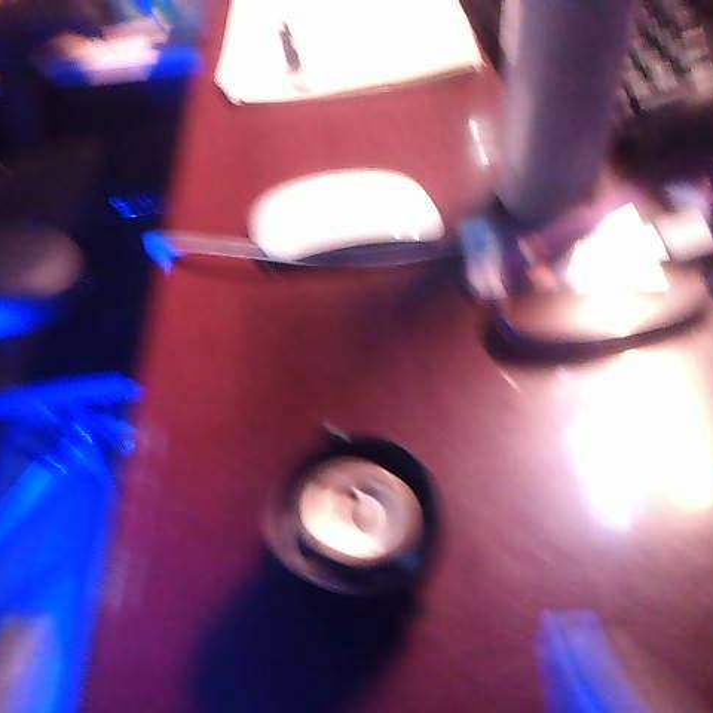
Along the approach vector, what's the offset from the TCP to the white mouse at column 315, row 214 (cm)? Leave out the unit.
35.0
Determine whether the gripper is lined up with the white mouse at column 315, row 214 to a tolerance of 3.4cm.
no
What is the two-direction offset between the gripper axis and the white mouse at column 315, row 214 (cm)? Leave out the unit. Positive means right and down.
[-2.8, 6.7]
